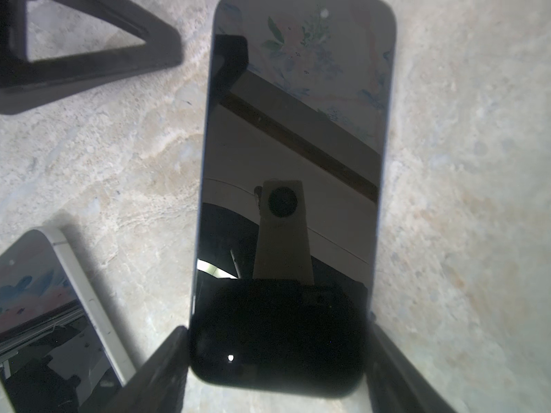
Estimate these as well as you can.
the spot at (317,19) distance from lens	4 in.
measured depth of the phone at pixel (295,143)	4 in.
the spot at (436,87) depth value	4 in.
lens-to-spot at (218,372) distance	3 in.
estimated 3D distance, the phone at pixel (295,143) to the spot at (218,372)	4 in.
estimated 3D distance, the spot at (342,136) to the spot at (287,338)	3 in.
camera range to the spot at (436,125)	4 in.
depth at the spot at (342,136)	4 in.
